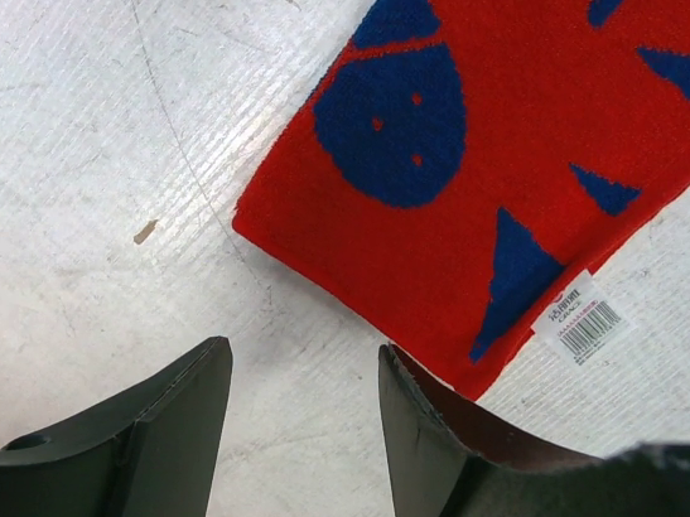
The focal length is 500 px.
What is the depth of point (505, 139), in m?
0.157
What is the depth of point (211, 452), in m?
0.130
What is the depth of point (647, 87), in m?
0.152
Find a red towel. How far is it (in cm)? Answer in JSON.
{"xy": [493, 133], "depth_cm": 15.7}
